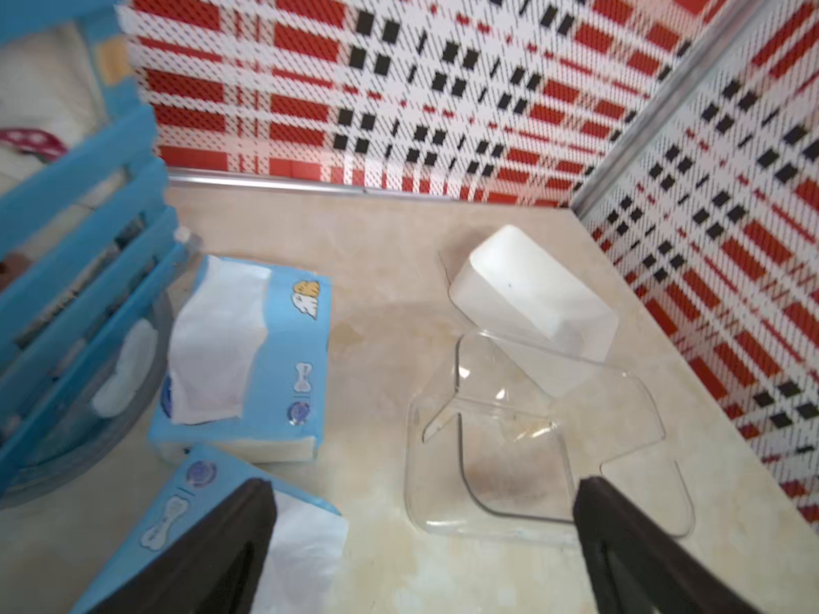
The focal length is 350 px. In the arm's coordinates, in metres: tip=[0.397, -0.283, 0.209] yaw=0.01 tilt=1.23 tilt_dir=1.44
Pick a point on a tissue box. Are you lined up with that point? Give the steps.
Tissue box: at (278, 431)
Going straight down, the gripper lands at: (332, 567)
Error right in the image ≈ -0.045 m
Error up in the image ≈ 0.065 m
Image right, in the arm's axes = (cos(yaw), sin(yaw)) = (cos(0.01), sin(0.01)) = (1.000, 0.010)
Image up, in the arm's axes = (-sin(yaw), cos(yaw)) = (-0.010, 1.000)
Move = error right · image right + error up · image up = -0.045 · (1.000, 0.010) + 0.065 · (-0.010, 1.000) = (-0.046, 0.065) m
New position = tip + move = (0.397, -0.283) + (-0.046, 0.065) = (0.351, -0.218) m
Length of the move = √((-0.046)² + 0.065²) = 0.080 m
Lined up (within 0.02 m)? 0.080 ≥ 0.02, so no
